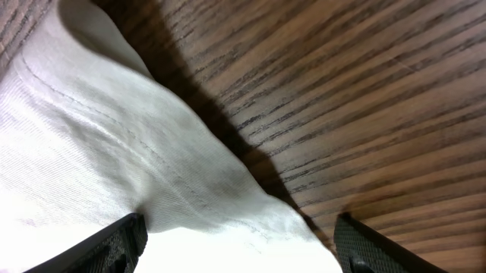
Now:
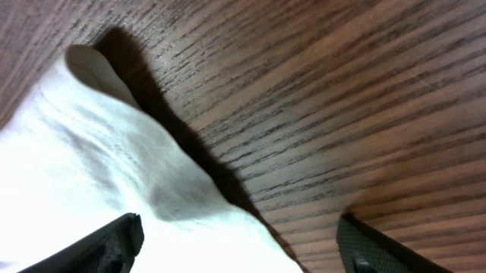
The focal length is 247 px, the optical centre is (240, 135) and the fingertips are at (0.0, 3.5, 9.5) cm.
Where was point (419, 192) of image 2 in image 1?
[401, 178]
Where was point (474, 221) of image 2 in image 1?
[456, 203]
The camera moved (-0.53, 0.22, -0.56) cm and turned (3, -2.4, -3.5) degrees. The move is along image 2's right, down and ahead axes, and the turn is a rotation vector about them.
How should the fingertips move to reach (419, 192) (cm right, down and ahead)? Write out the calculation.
Match in image 1: (401, 178)
Lens distortion: small, but the point shifts too little to triangulate reliably
Estimated depth: about 7.7 cm
Right of the camera = (x - centre x) * depth / focal length = (419 - 240) * 7.7 / 247 = 5.6 cm
Down from the camera = (y - centre y) * depth / focal length = (192 - 135) * 7.7 / 247 = 1.8 cm
From the fingertips = (right, down, depth) - fingertips = (5.6, 1.8, 7.7) - (0.0, 3.5, 9.5) = (5.6, -1.7, -1.8) cm
Between the fingers? no
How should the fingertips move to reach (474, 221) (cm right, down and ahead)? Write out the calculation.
Match in image 1: (456, 203)
Lens distortion: small
With the camera's turn undone = (456, 203) rotated by (-3, 2.4, 3.5) degrees = (474, 234)
Disparity in y = 234 - 221 = 13 px
Pixels from centre = 234 - 135 = 99 px
Depth = (focal length * move down - pixels from centre * move ahead) / disparity = (247 * 0.22 - 99 * (-0.56)) / 13 = (54.34 - (-55.44)) / 13 = 109.78 / 13 = 8.4 cm
Right of the camera = (x - centre x) * depth / focal length = (474 - 240) * 8.4 / 247 = 8.0 cm
Down from the camera = (y - centre y) * depth / focal length = (221 - 135) * 8.4 / 247 = 2.9 cm
From the fingertips = (right, down, depth) - fingertips = (8.0, 2.9, 8.4) - (0.0, 3.5, 9.5) = (8.0, -0.6, -1.1) cm
Between the fingers? no
